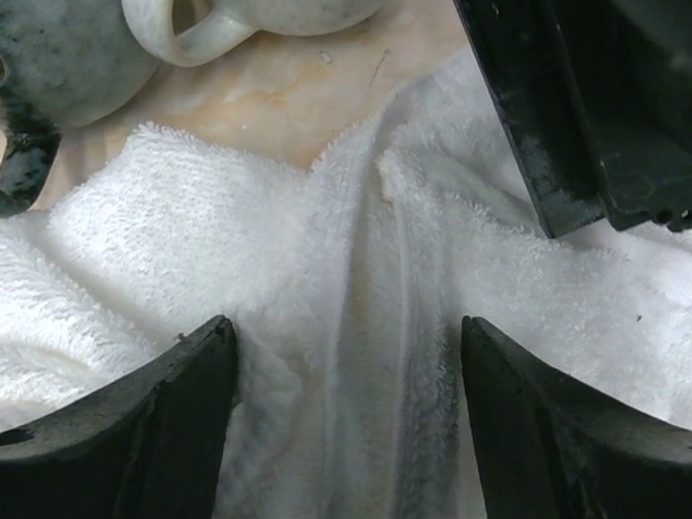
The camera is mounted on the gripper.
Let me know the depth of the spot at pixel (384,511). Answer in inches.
5.7
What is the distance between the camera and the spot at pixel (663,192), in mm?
132
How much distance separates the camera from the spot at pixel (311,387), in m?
0.150
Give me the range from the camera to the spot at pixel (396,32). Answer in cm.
23.3
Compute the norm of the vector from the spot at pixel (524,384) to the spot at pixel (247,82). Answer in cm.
17.4
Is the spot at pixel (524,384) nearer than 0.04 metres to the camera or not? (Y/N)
N
